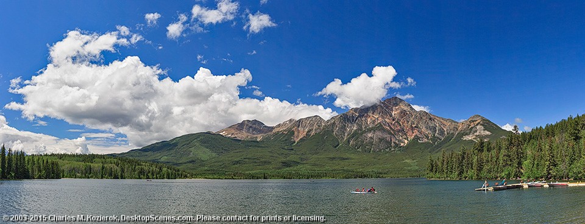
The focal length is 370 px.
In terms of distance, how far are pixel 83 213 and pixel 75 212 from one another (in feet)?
7.48

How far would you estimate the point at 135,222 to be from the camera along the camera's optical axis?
6531cm

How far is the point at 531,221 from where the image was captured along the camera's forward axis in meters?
59.2

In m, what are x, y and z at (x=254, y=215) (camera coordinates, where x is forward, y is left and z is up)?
(74.94, 7.80, -21.29)

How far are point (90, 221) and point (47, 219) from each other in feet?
29.0

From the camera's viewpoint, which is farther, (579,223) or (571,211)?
(571,211)

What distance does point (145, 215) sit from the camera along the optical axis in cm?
7362

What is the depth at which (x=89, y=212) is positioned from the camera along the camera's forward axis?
77625 mm

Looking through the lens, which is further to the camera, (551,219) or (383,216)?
(383,216)

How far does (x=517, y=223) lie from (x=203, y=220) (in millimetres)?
53320

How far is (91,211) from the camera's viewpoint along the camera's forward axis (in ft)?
261

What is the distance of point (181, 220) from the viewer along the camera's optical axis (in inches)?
2667

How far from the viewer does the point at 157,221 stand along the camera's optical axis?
67.1 m

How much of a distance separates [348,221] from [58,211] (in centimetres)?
6176

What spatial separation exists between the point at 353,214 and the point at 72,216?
182 ft

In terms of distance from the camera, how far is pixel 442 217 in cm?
6744

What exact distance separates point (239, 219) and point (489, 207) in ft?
175

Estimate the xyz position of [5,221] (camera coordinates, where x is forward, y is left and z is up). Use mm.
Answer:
(62812, 49341, -18889)

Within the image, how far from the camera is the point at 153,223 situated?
2547 inches

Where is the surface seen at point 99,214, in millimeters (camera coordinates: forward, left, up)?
(75125, 39738, -21089)
